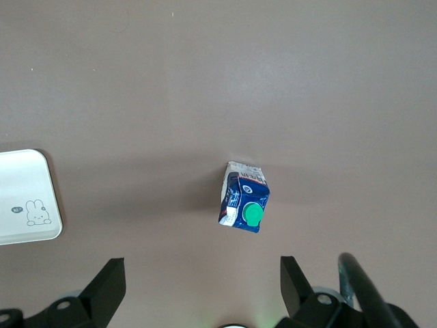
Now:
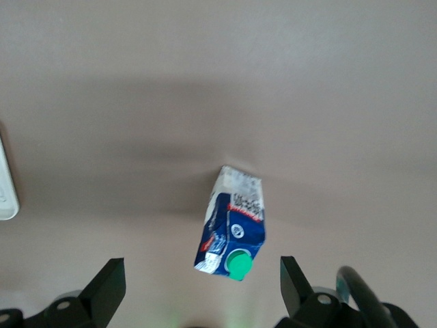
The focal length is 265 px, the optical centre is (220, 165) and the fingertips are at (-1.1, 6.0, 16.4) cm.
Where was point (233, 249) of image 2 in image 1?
[246, 202]
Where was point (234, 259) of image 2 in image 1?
[248, 208]
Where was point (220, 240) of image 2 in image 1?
[235, 194]
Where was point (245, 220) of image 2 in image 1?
[252, 183]
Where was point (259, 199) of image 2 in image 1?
[261, 176]
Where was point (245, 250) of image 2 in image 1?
[256, 203]
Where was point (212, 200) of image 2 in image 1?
[224, 183]
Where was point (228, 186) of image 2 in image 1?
[235, 170]
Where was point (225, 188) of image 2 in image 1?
[233, 170]
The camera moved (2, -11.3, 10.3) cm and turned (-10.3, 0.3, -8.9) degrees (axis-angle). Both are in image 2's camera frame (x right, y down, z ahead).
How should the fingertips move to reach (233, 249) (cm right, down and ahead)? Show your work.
Same point in image 1: (246, 202)
Lens distortion: small
Without the rotation = (246, 202) rotated by (10.3, -0.3, 8.9) degrees = (242, 158)
Shift in y = 158 − 249 = -91 px
Pixels from centre = 158 − 165 = -7 px
Depth = (focal length × move down − pixels from centre × move ahead) / shift = (265 × (-11.3) − (-7) × 10.3) / (-91) = (-2994.5 − (-72.1)) / (-91) = -2922.4 / (-91) = 32.1 cm
Right of the camera = (x − centre x) × depth / focal length = (233 − 220) × 32.1 / 265 = 1.6 cm
Down from the camera = (y − centre y) × depth / focal length = (249 − 165) × 32.1 / 265 = 10.2 cm
Offset = (right, down, depth) − fingertips = (1.6, 10.2, 32.1) − (-1.1, 6.0, 16.4) = (2.7, 4.2, 15.7) cm
Between the fingers? no
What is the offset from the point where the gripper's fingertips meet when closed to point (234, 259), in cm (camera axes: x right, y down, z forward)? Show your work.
Same point in image 1: (248, 208)
Lens distortion: small
Without the rotation = (248, 208) rotated by (10.3, -0.3, 8.9) degrees = (243, 164)
Shift in y = 164 − 259 = -95 px
Pixels from centre = 164 − 165 = -1 px
Depth = (focal length × move down − pixels from centre × move ahead) / shift = (265 × (-11.3) − (-1) × 10.3) / (-95) = (-2994.5 − (-10.3)) / (-95) = -2984.2 / (-95) = 31.4 cm
Right of the camera = (x − centre x) × depth / focal length = (234 − 220) × 31.4 / 265 = 1.7 cm
Down from the camera = (y − centre y) × depth / focal length = (259 − 165) × 31.4 / 265 = 11.1 cm
Offset = (right, down, depth) − fingertips = (1.7, 11.1, 31.4) − (-1.1, 6.0, 16.4) = (2.8, 5.1, 15.0) cm
Between the fingers? no
